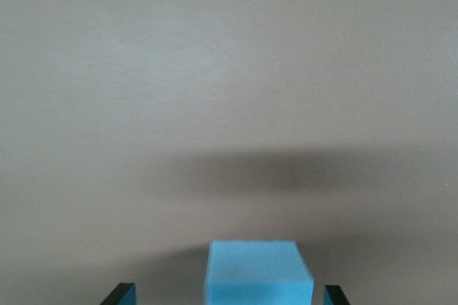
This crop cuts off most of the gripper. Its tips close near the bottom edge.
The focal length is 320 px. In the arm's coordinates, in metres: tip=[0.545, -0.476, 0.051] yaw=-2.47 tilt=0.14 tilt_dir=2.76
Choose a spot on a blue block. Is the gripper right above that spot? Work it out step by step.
Blue block: pixel (256, 299)
Going straight down, the gripper lands at: (230, 290)
Gap right in the image ≈ 0.013 m
Gap up in the image ≈ -0.003 m
Image right, in the arm's axes = (cos(yaw), sin(yaw)) = (cos(-2.47), sin(-2.47)) = (-0.783, -0.622)
Image up, in the arm's axes = (-sin(yaw), cos(yaw)) = (0.622, -0.783)
Move = gap right × image right + gap up × image up = 0.013 × (-0.783, -0.622) + (-0.003) × (0.622, -0.783) = (-0.012, -0.006) m
New position = tip + move = (0.545, -0.476) + (-0.012, -0.006) = (0.533, -0.482) m
Distance to move = √((-0.012)² + (-0.006)²) = 0.013 m
Lined up (within 0.02 m)? 0.013 < 0.02, so yes
